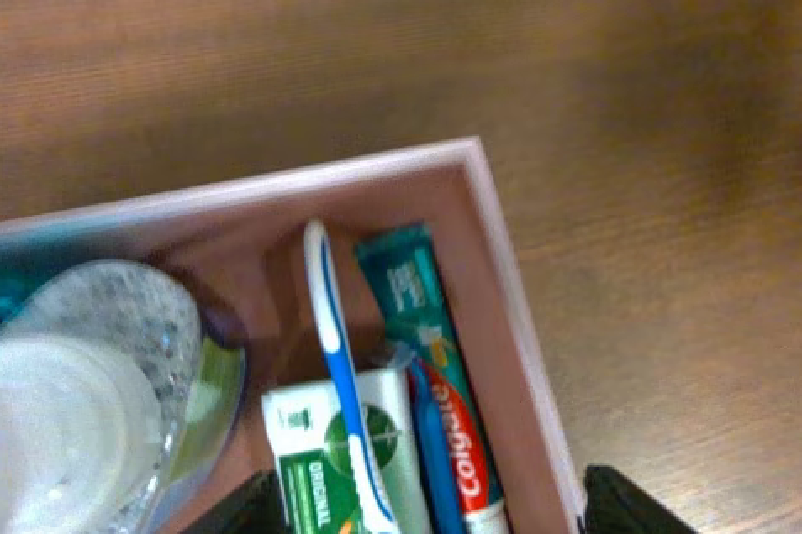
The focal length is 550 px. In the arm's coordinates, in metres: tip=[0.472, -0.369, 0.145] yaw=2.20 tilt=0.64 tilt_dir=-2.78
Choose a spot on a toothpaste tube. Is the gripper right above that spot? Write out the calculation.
Toothpaste tube: at (395, 257)
Where the gripper would land: (376, 438)
Error right in the image ≈ 0.008 m
Error up in the image ≈ 0.077 m
Image right, in the arm's axes = (cos(yaw), sin(yaw)) = (cos(2.20), sin(2.20)) = (-0.589, 0.808)
Image up, in the arm's axes = (-sin(yaw), cos(yaw)) = (-0.808, -0.589)
Move = error right · image right + error up · image up = 0.008 · (-0.589, 0.808) + 0.077 · (-0.808, -0.589) = (-0.067, -0.039) m
Goal = tip + move = (0.472, -0.369) + (-0.067, -0.039) = (0.405, -0.408) m
Distance to move = √((-0.067)² + (-0.039)²) = 0.078 m
Lined up (within 0.02 m)? 0.078 ≥ 0.02, so no
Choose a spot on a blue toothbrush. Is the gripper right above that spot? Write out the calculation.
Blue toothbrush: at (380, 523)
Where the gripper would land: (376, 438)
Error right in the image ≈ 0.002 m
Error up in the image ≈ -0.031 m
Image right, in the arm's axes = (cos(yaw), sin(yaw)) = (cos(2.20), sin(2.20)) = (-0.589, 0.808)
Image up, in the arm's axes = (-sin(yaw), cos(yaw)) = (-0.808, -0.589)
Move = error right · image right + error up · image up = 0.002 · (-0.589, 0.808) + (-0.031) · (-0.808, -0.589) = (0.024, 0.020) m
Goal = tip + move = (0.472, -0.369) + (0.024, 0.020) = (0.496, -0.349) m
Distance to move = √(0.024² + 0.020²) = 0.031 m
Lined up (within 0.02 m)? 0.031 ≥ 0.02, so no
